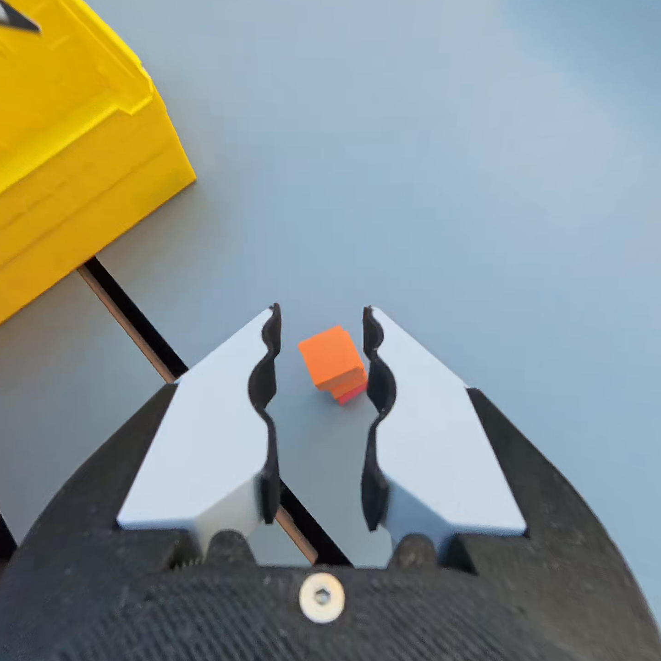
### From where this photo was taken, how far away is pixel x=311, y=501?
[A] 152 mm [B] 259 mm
B

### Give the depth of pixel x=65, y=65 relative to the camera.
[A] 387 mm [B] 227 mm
A

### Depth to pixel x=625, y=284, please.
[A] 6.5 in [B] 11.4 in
B

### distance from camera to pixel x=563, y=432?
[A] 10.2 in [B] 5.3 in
A

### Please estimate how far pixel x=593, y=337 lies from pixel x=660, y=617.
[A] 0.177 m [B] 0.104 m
A

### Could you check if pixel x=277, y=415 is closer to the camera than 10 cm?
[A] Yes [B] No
B

